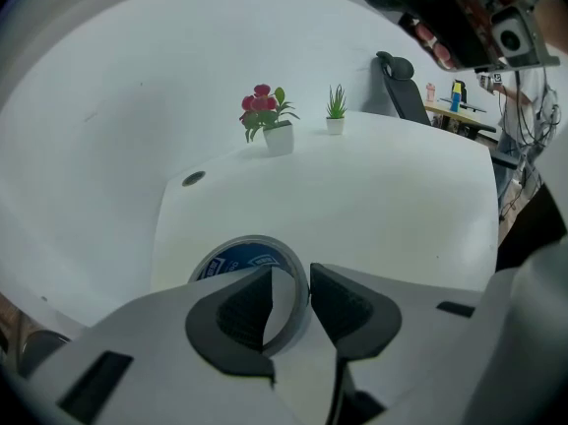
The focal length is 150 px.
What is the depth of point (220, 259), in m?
0.111
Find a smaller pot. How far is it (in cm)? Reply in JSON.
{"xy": [336, 126], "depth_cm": 37.5}
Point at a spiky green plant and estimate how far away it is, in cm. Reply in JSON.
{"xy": [336, 100], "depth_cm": 35.0}
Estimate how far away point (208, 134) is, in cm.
40.1
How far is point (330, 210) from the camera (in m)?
0.190
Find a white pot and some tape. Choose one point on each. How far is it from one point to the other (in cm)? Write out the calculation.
White pot: at (280, 139), depth ≈ 31.6 cm
Tape: at (235, 263), depth ≈ 11.7 cm
Offset in the image plane ≈ 18.5 cm
Depth offset = 31.6 − 11.7 = 19.9 cm
Distance = √(offset in the image plane² + depth offset²) = √(18.5² + 19.9²) = 27.2 cm
